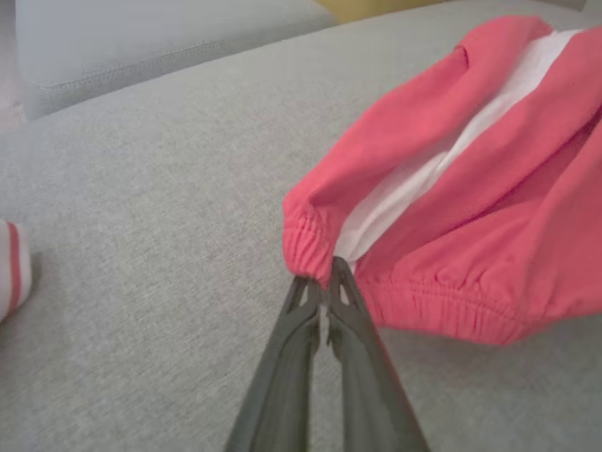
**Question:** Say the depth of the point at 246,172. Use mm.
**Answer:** 200 millimeters

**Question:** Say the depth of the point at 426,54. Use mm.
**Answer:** 297 millimeters

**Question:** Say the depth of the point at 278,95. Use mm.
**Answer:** 259 millimeters

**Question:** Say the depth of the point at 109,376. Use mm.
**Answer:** 130 millimeters

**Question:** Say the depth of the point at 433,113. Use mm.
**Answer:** 132 millimeters

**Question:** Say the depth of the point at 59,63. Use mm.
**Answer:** 456 millimeters

